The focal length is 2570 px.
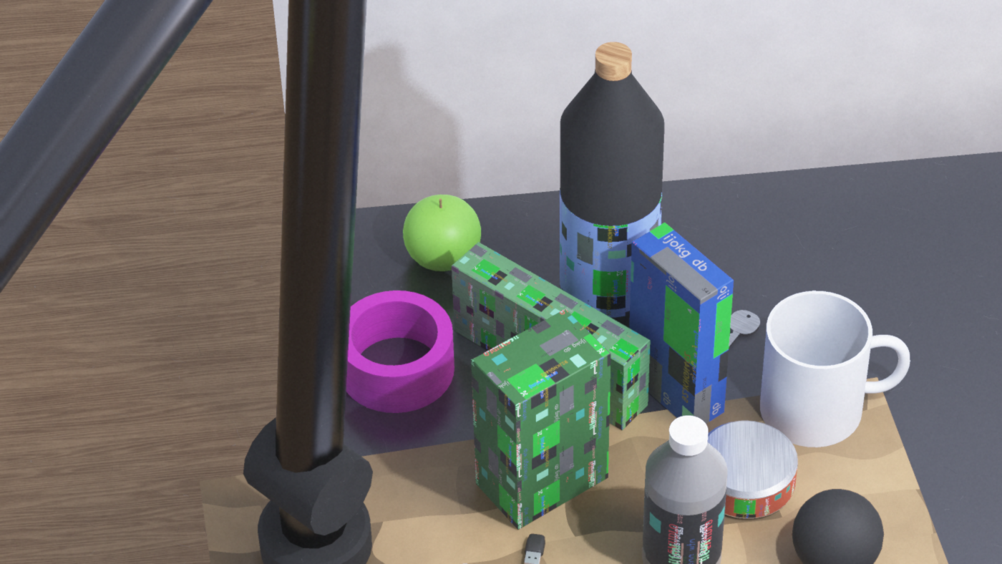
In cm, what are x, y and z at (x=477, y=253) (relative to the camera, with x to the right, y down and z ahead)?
(-2.1, -2.5, 226.3)

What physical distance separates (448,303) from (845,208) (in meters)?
0.389

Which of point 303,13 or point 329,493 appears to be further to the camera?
point 329,493

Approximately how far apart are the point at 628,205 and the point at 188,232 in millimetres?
1225

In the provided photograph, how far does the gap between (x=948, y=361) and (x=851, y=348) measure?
4.32 inches

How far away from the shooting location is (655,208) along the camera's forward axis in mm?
2202

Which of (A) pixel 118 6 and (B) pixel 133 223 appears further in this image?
(B) pixel 133 223

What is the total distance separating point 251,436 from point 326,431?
3.452ft

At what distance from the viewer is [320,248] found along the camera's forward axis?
1890 mm

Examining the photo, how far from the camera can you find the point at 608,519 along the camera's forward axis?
7.110 feet

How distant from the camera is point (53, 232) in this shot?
329.2 cm

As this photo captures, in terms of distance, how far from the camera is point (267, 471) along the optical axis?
205.7cm

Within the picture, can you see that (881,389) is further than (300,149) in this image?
Yes

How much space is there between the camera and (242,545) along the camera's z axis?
215.5cm

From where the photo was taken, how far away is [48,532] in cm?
296.0

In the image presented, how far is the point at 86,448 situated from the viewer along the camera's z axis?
3045 millimetres

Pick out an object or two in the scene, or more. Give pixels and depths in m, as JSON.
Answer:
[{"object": "plug", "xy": [534, 548], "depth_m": 2.138}]

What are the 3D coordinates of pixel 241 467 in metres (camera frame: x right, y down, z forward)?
(-0.305, 0.217, 3.022)
